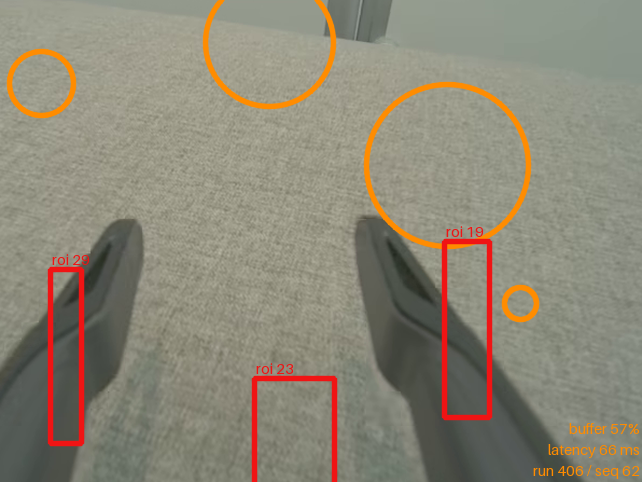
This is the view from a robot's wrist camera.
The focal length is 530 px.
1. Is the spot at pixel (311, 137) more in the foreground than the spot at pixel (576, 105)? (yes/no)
yes
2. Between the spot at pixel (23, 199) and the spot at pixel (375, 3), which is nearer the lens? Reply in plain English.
Checking the spot at pixel (375, 3) against the spot at pixel (23, 199), the one with less depth is the spot at pixel (23, 199).
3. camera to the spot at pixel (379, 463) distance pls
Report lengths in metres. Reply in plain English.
From the viewpoint of this photo, the spot at pixel (379, 463) is 0.112 m away.
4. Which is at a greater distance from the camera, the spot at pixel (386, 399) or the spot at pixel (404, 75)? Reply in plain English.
Out of the spot at pixel (386, 399) and the spot at pixel (404, 75), the one further from the camera is the spot at pixel (404, 75).
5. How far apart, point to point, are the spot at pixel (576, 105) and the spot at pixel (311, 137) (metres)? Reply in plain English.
distance from the spot at pixel (576, 105) to the spot at pixel (311, 137) is roughly 0.132 m
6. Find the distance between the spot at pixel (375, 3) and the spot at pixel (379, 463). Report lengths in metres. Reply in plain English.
The distance separating the spot at pixel (375, 3) and the spot at pixel (379, 463) is roughly 0.513 m.
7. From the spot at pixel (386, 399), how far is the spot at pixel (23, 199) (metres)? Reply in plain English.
A straight line from the spot at pixel (386, 399) to the spot at pixel (23, 199) would be 0.116 m long.
